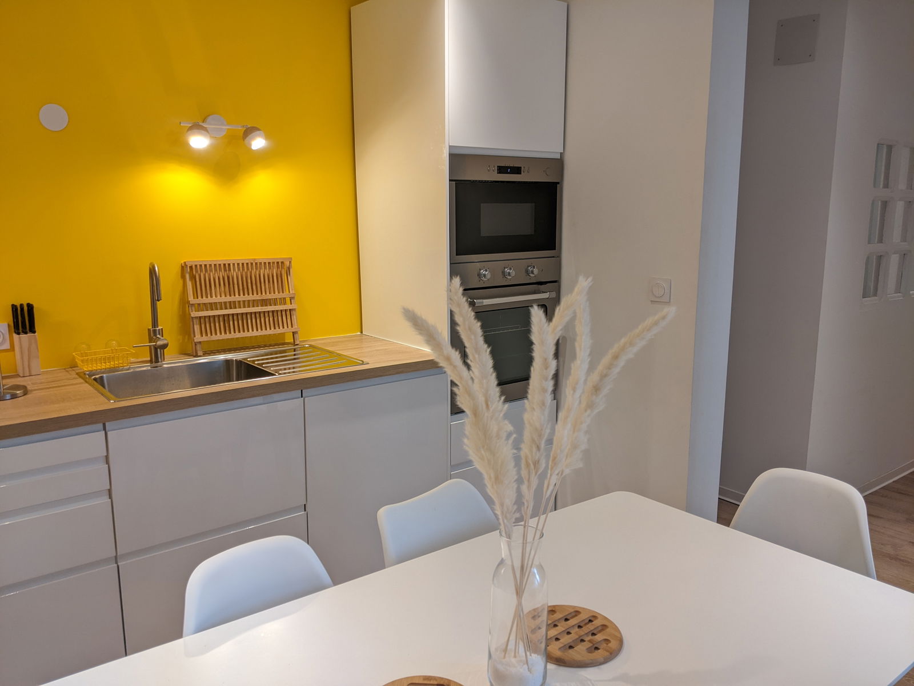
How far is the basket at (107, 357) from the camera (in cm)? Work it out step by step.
Opposite edges: (74, 359), (133, 352)
Real span ~ 21.1 cm
Span in pixels = sqrt((133 - 74)**2 + (359 - 352)**2) = 59 px
Focal length ~ 710 px
Depth = focal length * real span / span in pixels = 710 * 21.1 / 59 = 253.9 cm
